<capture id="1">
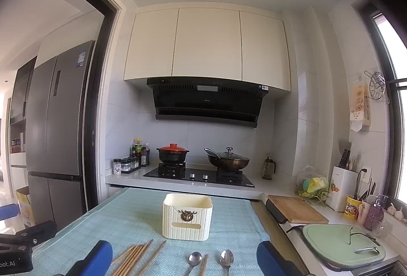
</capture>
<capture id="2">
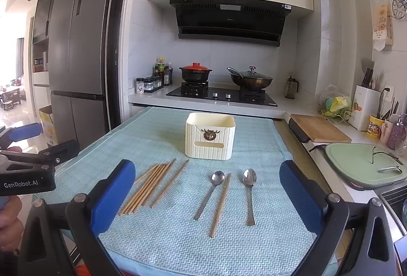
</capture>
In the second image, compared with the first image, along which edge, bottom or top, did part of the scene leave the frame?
top
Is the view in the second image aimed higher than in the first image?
no
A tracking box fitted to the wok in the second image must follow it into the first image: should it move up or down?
down
